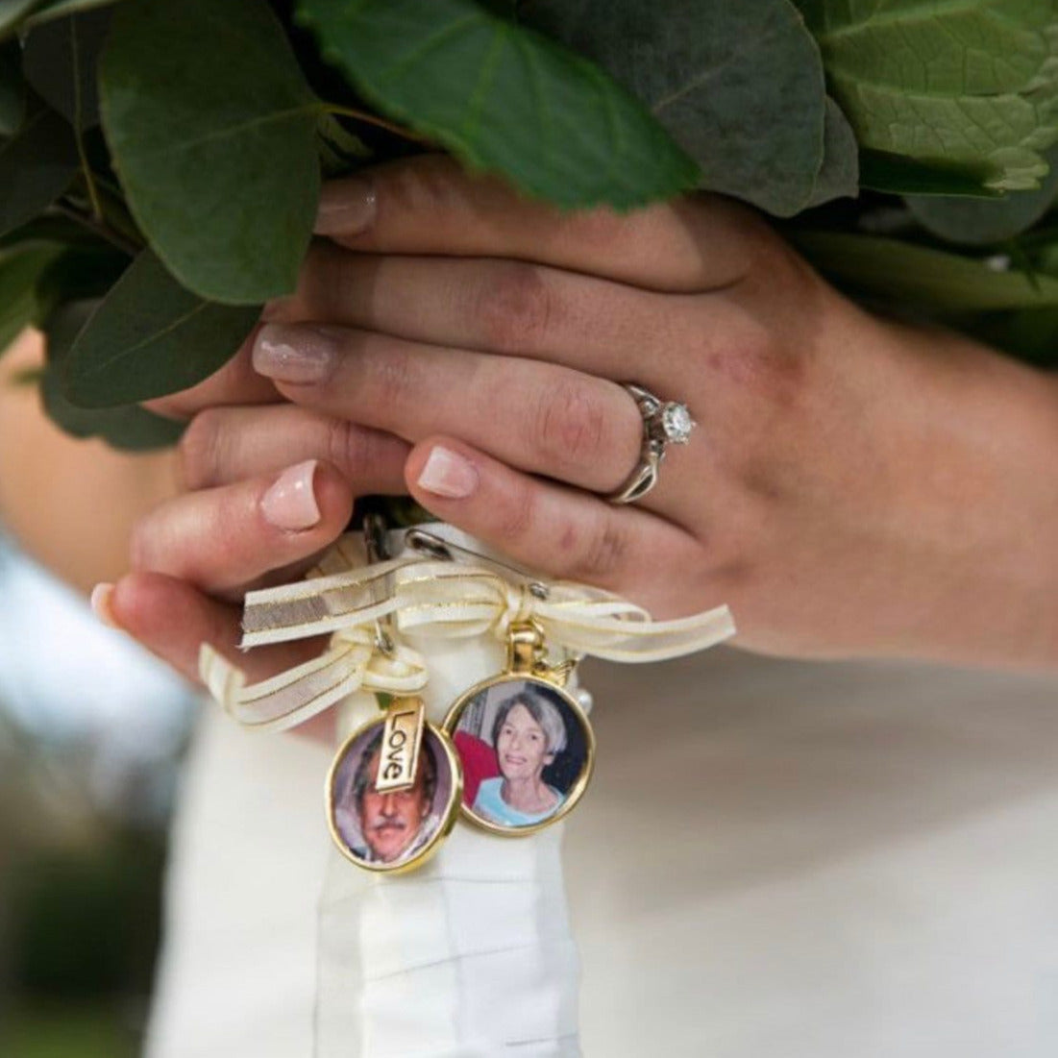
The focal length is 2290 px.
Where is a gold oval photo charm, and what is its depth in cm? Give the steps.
Position in the image: (393, 789)
Endpoints: (376, 870), (414, 699)
Size in the image = sqrt((414 - 376)^2 + (870 - 699)^2) = 175 px
Real size ≈ 3.0 cm
Depth = focal length * real size / size in the image = 2290 * 3.0 / 175 = 39.3 cm
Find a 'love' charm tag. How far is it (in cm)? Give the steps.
Position in the image: (400, 745)
Endpoints: (390, 790), (409, 698)
Size in the image = sqrt((409 - 390)^2 + (790 - 698)^2) = 94 px
Real size ≈ 1.6 cm
Depth = focal length * real size / size in the image = 2290 * 1.6 / 94 = 39.0 cm
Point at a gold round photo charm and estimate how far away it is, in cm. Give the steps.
Position in the image: (521, 745)
Endpoints: (519, 836), (525, 628)
Size in the image = sqrt((525 - 519)^2 + (836 - 628)^2) = 208 px
Real size ≈ 3.6 cm
Depth = focal length * real size / size in the image = 2290 * 3.6 / 208 = 39.6 cm
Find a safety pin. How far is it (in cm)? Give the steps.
Position in the image: (448, 555)
Endpoints: (365, 520), (549, 592)
Size in the image = sqrt((549 - 365)^2 + (592 - 520)^2) = 198 px
Real size ≈ 3.6 cm
Depth = focal length * real size / size in the image = 2290 * 3.6 / 198 = 41.6 cm
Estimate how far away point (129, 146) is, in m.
0.336
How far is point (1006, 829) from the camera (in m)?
0.546
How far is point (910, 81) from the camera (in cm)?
37.4
